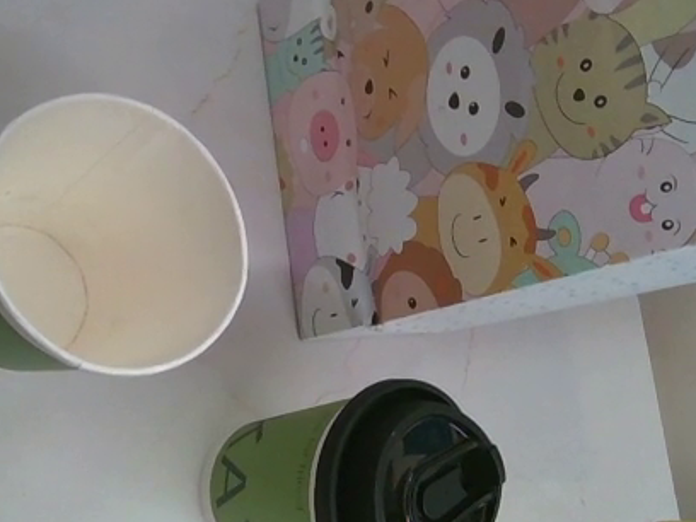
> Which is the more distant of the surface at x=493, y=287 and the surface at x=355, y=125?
The surface at x=355, y=125
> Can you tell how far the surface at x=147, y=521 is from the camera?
293 millimetres
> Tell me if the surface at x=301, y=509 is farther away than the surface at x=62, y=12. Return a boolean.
False
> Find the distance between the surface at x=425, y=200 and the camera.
315 millimetres
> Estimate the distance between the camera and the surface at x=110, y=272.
280 millimetres
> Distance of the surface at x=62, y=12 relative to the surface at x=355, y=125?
155 millimetres
